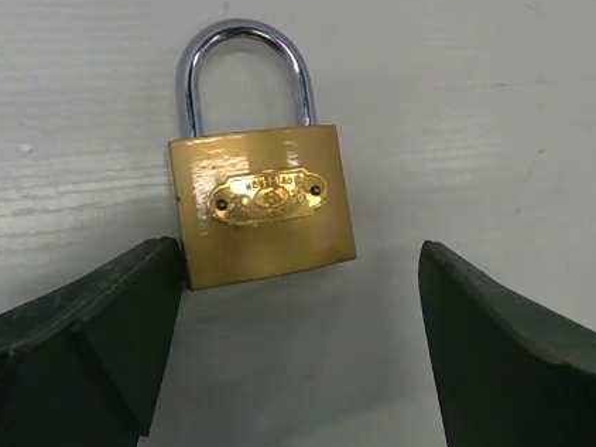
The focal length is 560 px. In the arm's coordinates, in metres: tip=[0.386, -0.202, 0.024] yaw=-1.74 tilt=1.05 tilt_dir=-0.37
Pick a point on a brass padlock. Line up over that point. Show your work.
Brass padlock: pixel (263, 211)
Where the gripper would land: (295, 248)
Gap right in the image ≈ -0.010 m
Gap up in the image ≈ 0.009 m
Image right, in the arm's axes = (cos(yaw), sin(yaw)) = (cos(-1.74), sin(-1.74)) = (-0.168, -0.986)
Image up, in the arm's axes = (-sin(yaw), cos(yaw)) = (0.986, -0.168)
Move = gap right * image right + gap up * image up = -0.010 * (-0.168, -0.986) + 0.009 * (0.986, -0.168) = (0.011, 0.008) m
Goal = tip + move = (0.386, -0.202) + (0.011, 0.008) = (0.397, -0.194) m
Distance to move = sqrt(0.011^2 + 0.008^2) = 0.014 m
Already lined up (within 0.02 m)? 0.014 < 0.02, so yes
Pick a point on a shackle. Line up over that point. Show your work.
Shackle: pixel (226, 30)
Where the gripper would land: (295, 248)
Gap right in the image ≈ -0.020 m
Gap up in the image ≈ 0.063 m
Image right, in the arm's axes = (cos(yaw), sin(yaw)) = (cos(-1.74), sin(-1.74)) = (-0.168, -0.986)
Image up, in the arm's axes = (-sin(yaw), cos(yaw)) = (0.986, -0.168)
Move = gap right * image right + gap up * image up = -0.020 * (-0.168, -0.986) + 0.063 * (0.986, -0.168) = (0.065, 0.009) m
Goal = tip + move = (0.386, -0.202) + (0.065, 0.009) = (0.451, -0.193) m
Distance to move = sqrt(0.065^2 + 0.009^2) = 0.066 m
Already lined up (within 0.02 m)? 0.066 >= 0.02, so no
